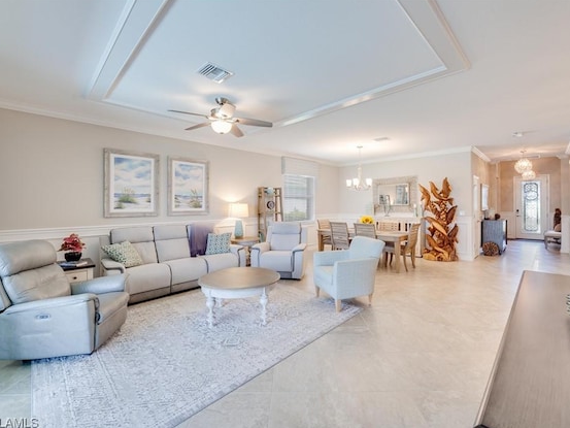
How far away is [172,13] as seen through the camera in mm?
2057

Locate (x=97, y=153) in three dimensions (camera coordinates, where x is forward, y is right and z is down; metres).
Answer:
(4.47, -2.83, -0.92)

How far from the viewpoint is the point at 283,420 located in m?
1.76

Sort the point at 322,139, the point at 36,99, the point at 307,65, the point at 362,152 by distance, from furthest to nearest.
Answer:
the point at 362,152 → the point at 322,139 → the point at 36,99 → the point at 307,65

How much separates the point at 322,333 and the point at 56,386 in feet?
7.15

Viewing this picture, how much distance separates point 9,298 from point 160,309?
4.76 ft

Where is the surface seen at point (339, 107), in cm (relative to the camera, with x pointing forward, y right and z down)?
(380, 74, -142)

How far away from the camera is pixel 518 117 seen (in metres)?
4.15

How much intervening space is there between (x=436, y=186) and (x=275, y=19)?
238 inches

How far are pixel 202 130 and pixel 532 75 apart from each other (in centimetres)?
454

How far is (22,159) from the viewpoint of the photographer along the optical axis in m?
3.89

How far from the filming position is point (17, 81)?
3.21 meters

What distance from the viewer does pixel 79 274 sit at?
11.6 feet

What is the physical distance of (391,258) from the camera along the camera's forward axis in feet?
19.9

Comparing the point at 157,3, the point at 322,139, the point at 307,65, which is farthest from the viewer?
the point at 322,139

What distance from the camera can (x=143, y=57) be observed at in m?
2.65

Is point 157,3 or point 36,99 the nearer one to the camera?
point 157,3

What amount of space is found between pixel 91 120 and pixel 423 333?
5.22 m

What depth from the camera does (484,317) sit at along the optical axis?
10.4ft

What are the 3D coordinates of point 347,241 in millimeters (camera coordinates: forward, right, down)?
(5566, 1246, 546)

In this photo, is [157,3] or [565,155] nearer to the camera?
[157,3]

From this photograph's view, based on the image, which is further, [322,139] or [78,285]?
[322,139]

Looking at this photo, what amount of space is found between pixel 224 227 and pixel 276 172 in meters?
2.00
